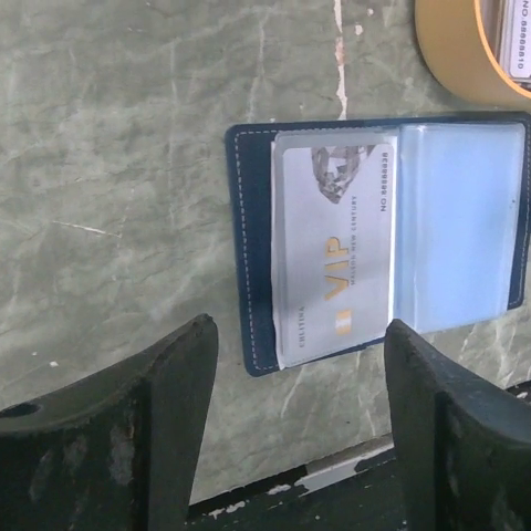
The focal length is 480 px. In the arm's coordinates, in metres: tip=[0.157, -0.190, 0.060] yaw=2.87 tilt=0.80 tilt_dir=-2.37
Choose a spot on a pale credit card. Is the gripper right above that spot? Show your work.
Pale credit card: pixel (335, 179)
Where the gripper would land: (247, 287)
Offset right in the image ≈ 0.034 m
Offset up in the image ≈ 0.043 m
Image right, in the arm's axes = (cos(yaw), sin(yaw)) = (cos(2.87), sin(2.87)) = (-0.963, 0.268)
Image up, in the arm's axes = (-sin(yaw), cos(yaw)) = (-0.268, -0.963)
Move = offset right * image right + offset up * image up = 0.034 * (-0.963, 0.268) + 0.043 * (-0.268, -0.963) = (-0.044, -0.032) m
New position = tip + move = (0.157, -0.190) + (-0.044, -0.032) = (0.113, -0.222) m
Distance to move = sqrt((-0.044)^2 + (-0.032)^2) = 0.054 m
Lined up (within 0.02 m)? 0.054 >= 0.02, so no
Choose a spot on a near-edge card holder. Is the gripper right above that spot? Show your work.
Near-edge card holder: pixel (471, 210)
Where the gripper would land: (247, 287)
Offset right in the image ≈ 0.106 m
Offset up in the image ≈ 0.029 m
Image right, in the arm's axes = (cos(yaw), sin(yaw)) = (cos(2.87), sin(2.87)) = (-0.963, 0.268)
Image up, in the arm's axes = (-sin(yaw), cos(yaw)) = (-0.268, -0.963)
Move = offset right * image right + offset up * image up = 0.106 * (-0.963, 0.268) + 0.029 * (-0.268, -0.963) = (-0.110, 0.000) m
New position = tip + move = (0.157, -0.190) + (-0.110, 0.000) = (0.047, -0.190) m
Distance to move = sqrt((-0.110)^2 + 0.000^2) = 0.110 m
Lined up (within 0.02 m)? 0.110 >= 0.02, so no
